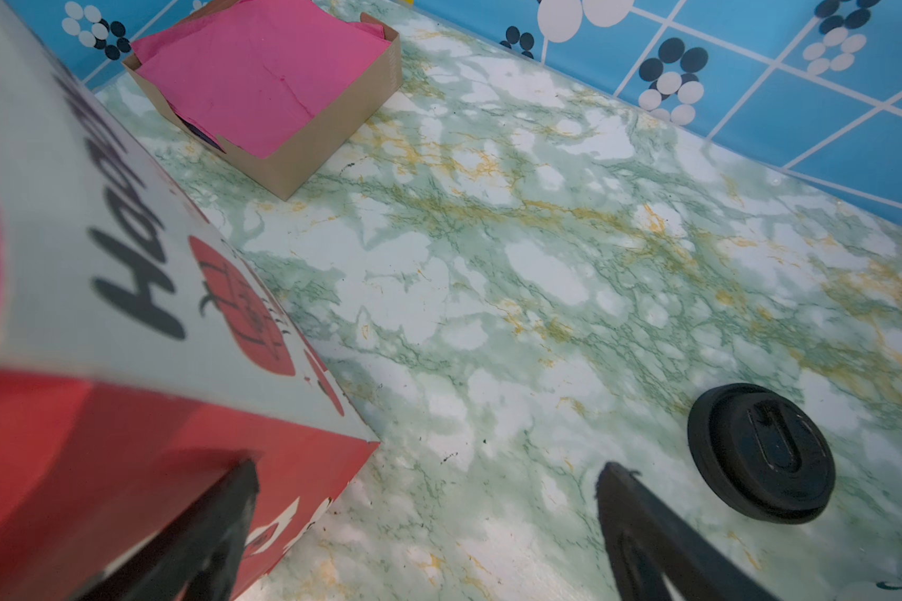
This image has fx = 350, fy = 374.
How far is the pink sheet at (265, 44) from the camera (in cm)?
40.2
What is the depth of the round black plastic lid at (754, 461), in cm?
24.8
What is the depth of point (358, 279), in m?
0.330
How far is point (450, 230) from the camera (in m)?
0.352
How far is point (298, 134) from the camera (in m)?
0.331
